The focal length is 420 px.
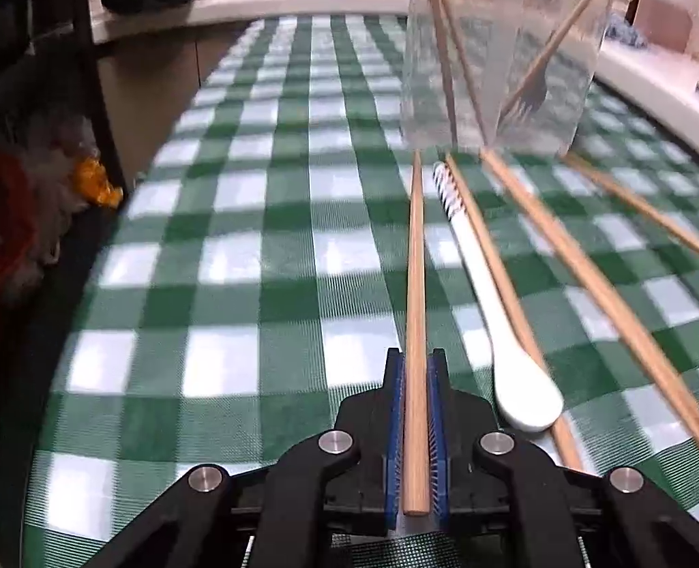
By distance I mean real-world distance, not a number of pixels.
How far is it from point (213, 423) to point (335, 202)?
14.1 centimetres

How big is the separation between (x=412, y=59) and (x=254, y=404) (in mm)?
231

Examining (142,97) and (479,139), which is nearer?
(479,139)

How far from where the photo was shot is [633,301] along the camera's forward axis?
0.592 feet

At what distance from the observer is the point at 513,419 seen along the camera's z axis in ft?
0.422

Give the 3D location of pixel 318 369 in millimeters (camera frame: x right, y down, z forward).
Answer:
(-13, 33, 160)

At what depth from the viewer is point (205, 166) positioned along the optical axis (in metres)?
0.266

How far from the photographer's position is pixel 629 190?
9.96 inches

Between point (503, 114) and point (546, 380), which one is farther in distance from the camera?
point (503, 114)

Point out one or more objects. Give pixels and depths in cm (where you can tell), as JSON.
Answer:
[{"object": "white spoon", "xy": [499, 316], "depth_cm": 16.9}, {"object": "wooden handle", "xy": [560, 37], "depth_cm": 23.0}, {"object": "wooden chopstick", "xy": [414, 276]}, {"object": "green checked tablecloth", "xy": [254, 235], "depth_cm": 21.5}, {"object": "clear plastic cup", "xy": [499, 43]}]

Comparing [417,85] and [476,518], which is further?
[417,85]

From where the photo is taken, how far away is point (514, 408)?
13.1cm

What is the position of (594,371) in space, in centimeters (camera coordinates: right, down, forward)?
(10.1, 3.9, 15.1)

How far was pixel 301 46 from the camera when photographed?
1.626 ft

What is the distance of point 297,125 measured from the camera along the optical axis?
309 mm

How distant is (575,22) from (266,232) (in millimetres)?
252

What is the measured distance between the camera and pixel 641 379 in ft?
0.477

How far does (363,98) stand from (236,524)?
1.159 feet
